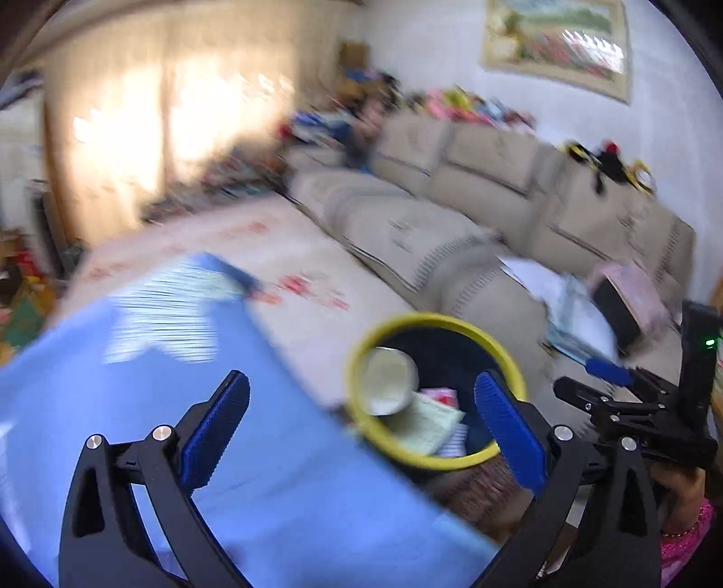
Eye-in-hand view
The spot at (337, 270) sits 135.7 cm from the camera.
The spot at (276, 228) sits 170.5 cm from the camera.
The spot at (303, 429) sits 21.3 cm from the camera.
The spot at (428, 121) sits 155.3 cm from the camera.
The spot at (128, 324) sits 26.1 cm from the camera.
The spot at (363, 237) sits 127.4 cm from the camera.
